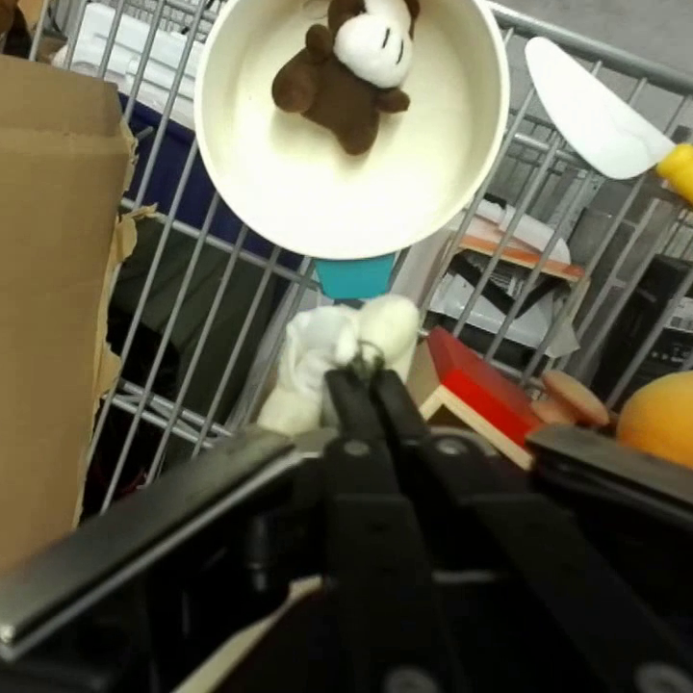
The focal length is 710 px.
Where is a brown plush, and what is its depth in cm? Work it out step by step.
Pixel: (320, 92)
Edge pixels: (305, 42), (403, 111)
Span in pixels = √((403 - 305)² + (111 - 42)²) = 120 px
Real span ≈ 5.2 cm
Depth = focal length × real span / span in pixels = 710 × 5.2 / 120 = 30.8 cm
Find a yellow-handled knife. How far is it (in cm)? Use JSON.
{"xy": [616, 141], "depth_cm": 30.9}
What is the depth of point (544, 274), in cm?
68.8
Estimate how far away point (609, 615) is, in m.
0.078
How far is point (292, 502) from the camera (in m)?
0.121
